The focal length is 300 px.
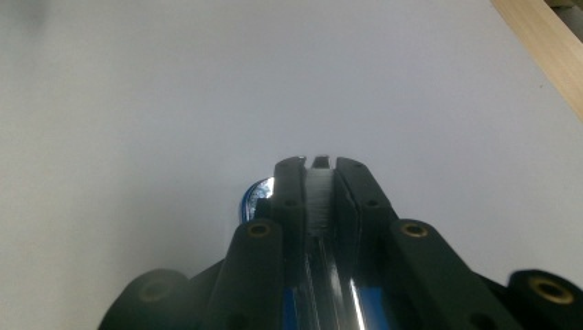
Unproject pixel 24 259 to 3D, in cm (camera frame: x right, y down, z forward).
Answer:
(-11.3, 4.0, 12.6)

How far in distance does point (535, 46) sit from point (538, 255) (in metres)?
0.214

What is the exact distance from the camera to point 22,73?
17.2cm

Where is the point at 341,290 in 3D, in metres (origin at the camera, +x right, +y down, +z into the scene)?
(0.014, 0.035, 0.084)

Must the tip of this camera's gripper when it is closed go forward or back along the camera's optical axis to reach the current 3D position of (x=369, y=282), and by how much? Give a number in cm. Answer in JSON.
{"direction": "back", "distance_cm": 3.5}

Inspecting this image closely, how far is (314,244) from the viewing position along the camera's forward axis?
92 mm

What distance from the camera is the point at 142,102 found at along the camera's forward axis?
170 millimetres

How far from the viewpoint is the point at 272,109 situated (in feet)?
0.579

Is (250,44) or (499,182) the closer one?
(499,182)

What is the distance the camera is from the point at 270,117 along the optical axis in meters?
0.173

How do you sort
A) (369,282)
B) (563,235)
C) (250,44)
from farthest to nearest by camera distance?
(250,44) → (563,235) → (369,282)

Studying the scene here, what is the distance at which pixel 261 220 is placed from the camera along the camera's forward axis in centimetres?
7.4

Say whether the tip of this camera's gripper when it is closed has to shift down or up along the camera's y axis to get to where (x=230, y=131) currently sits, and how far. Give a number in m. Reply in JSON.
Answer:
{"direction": "up", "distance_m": 0.025}

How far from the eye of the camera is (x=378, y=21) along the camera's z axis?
22.7 cm

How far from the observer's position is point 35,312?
11.7 cm

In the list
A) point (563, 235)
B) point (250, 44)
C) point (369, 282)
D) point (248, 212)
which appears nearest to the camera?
point (369, 282)

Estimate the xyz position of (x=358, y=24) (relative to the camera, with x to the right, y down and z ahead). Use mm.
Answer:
(50, -105, 223)

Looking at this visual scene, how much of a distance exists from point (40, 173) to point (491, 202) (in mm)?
232

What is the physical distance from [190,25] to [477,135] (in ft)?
0.659

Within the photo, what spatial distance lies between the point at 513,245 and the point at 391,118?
0.302ft

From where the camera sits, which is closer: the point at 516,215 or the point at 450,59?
the point at 516,215

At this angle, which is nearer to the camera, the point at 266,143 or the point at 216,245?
the point at 216,245

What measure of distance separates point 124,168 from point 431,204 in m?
0.159

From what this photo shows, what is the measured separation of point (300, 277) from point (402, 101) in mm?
150

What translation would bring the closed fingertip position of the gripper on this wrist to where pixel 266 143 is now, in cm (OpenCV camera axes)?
(-2.2, -1.8, 5.2)

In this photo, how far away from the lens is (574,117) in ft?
0.651

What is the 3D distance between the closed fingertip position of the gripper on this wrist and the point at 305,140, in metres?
0.059
